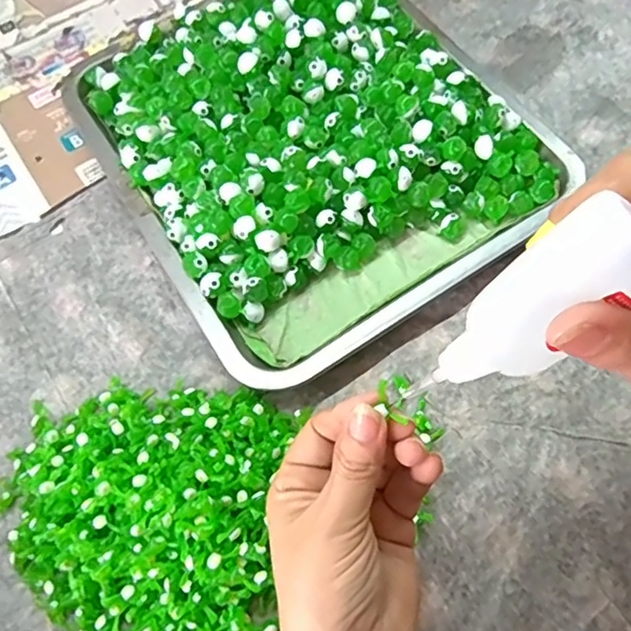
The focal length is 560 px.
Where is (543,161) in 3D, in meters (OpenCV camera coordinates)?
(0.151, -0.102, 0.365)

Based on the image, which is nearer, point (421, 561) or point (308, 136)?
point (421, 561)

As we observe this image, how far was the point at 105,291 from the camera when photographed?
0.377 m

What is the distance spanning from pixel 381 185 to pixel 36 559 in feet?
0.925

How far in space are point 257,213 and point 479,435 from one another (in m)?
0.185

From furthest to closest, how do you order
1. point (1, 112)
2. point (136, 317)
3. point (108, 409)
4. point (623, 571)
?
1. point (1, 112)
2. point (136, 317)
3. point (108, 409)
4. point (623, 571)

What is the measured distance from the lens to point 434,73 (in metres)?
0.386

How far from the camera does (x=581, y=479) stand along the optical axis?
0.295 m

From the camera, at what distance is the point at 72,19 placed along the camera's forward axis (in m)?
0.490

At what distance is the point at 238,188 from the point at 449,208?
137mm

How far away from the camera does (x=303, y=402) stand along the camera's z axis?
1.088ft

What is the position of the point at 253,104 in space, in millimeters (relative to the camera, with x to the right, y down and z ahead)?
(-41, -141, 384)

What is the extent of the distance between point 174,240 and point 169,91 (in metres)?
0.114

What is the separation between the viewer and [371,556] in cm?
22.2

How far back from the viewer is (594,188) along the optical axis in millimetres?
163

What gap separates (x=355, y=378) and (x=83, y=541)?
0.546 feet

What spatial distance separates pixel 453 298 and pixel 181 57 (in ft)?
0.852

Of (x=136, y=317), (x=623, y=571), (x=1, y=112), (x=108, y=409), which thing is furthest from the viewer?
(x=1, y=112)

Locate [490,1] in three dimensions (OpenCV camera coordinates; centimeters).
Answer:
(14.4, -25.6, 45.6)

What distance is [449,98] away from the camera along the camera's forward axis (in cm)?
37.1

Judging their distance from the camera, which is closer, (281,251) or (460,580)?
(460,580)

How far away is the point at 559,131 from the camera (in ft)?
1.293
